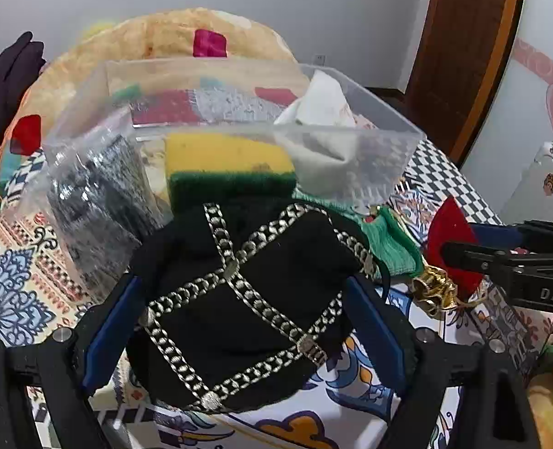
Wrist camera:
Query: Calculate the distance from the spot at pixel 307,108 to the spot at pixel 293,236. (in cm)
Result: 14.3 centimeters
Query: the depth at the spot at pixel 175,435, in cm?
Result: 9.6 centimeters
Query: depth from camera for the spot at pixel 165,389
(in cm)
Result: 10.0 centimeters
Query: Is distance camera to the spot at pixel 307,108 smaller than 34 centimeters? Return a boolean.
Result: true
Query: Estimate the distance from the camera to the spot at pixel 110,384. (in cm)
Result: 10.4 centimeters
